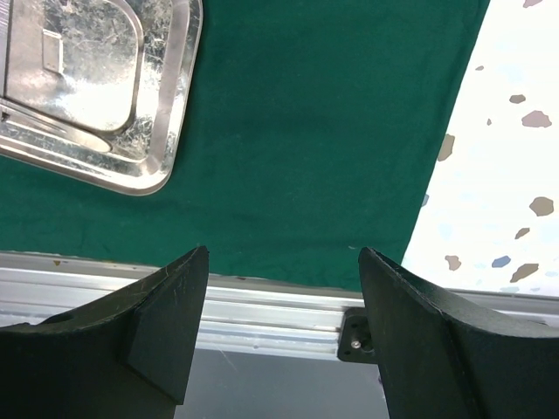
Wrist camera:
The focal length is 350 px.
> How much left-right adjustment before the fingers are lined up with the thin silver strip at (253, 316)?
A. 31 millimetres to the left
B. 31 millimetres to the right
A. 31 millimetres to the left
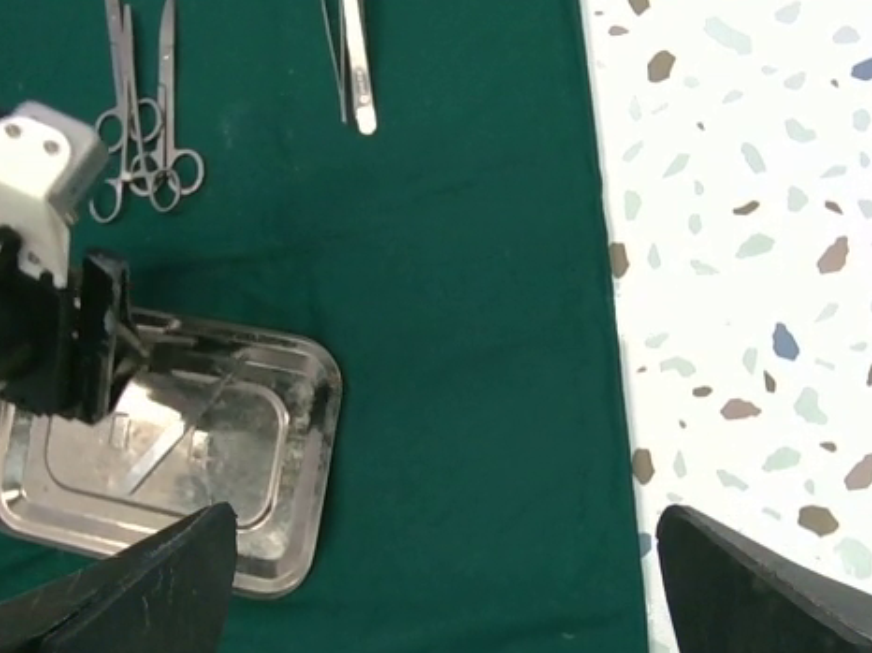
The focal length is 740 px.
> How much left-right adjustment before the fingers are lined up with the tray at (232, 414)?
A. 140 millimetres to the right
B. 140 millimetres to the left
B. 140 millimetres to the left
